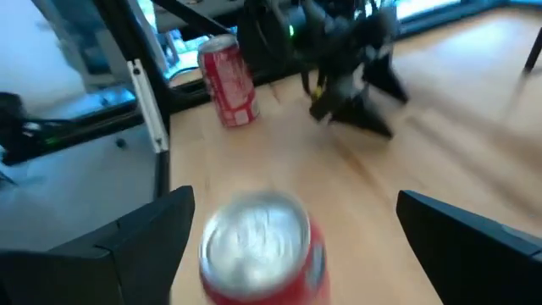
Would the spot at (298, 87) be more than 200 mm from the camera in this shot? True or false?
true
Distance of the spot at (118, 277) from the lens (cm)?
Estimated at 6.2 cm.
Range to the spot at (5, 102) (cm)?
41.9 cm or so.
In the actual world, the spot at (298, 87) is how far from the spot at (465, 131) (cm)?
Roughly 26.4 cm in a straight line.
